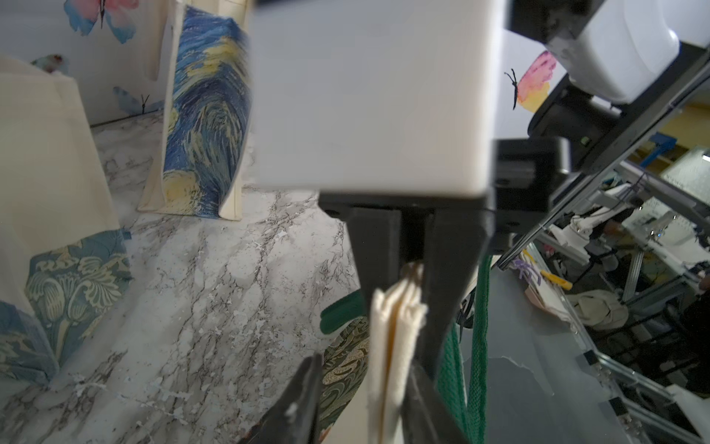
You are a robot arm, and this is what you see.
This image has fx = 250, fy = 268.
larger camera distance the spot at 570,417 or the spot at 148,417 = spot at 570,417
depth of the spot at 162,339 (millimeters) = 300
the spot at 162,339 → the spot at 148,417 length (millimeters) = 76
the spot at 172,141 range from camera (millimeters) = 360
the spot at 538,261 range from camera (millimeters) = 853
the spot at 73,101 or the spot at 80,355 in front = spot at 73,101
